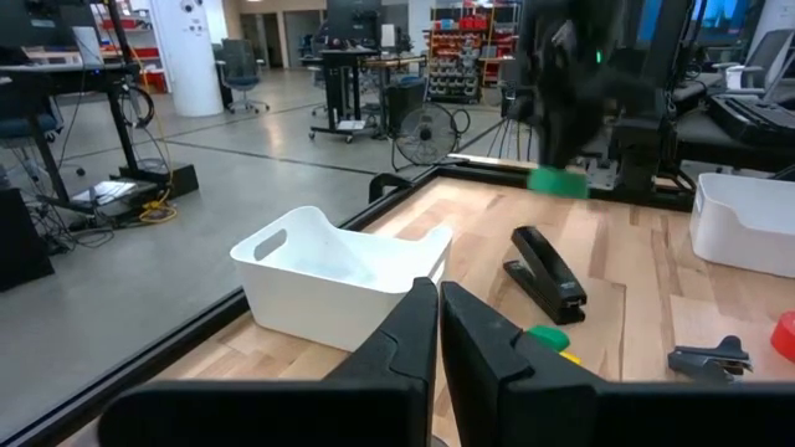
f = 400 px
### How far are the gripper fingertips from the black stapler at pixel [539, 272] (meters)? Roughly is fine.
0.35

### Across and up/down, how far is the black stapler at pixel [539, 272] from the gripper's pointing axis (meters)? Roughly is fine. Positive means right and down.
[0.14, 0.14]

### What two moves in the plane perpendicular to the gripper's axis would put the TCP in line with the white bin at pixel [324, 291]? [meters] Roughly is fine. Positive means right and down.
[-0.08, 0.11]

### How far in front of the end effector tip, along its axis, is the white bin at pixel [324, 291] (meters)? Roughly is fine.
0.21

